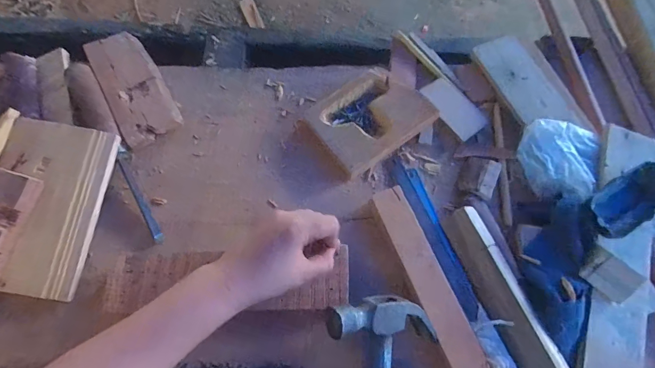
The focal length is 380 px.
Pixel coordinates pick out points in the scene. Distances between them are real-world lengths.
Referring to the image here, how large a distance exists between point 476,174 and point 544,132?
3.97 inches

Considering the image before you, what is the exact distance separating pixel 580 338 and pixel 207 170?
45.5 centimetres

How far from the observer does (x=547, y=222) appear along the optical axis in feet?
1.427

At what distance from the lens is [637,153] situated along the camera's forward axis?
0.471 meters

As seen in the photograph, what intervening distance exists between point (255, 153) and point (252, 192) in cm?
5.1

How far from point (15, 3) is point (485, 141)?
1753 mm

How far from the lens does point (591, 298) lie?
0.398 m

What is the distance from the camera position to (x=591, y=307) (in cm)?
39.7

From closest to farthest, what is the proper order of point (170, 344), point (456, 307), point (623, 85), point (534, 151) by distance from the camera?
point (170, 344)
point (456, 307)
point (534, 151)
point (623, 85)

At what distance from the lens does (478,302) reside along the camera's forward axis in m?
0.411

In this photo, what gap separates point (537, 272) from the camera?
41.5cm

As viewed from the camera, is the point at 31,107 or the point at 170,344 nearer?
the point at 170,344

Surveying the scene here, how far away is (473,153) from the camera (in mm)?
490

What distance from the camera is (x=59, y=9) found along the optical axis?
4.714 ft

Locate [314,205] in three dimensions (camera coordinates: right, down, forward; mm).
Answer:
(-15, 27, 466)

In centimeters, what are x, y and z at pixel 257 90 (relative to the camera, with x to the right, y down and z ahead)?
(-9.6, -12.8, 51.7)

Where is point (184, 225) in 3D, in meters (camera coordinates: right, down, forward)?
(-0.171, 0.050, 0.452)

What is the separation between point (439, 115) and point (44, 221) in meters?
0.482

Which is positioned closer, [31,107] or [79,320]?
[79,320]

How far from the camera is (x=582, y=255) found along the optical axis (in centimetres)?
40.4

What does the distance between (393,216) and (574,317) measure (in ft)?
0.681

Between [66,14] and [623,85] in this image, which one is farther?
[66,14]

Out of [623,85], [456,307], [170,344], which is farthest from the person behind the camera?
[623,85]
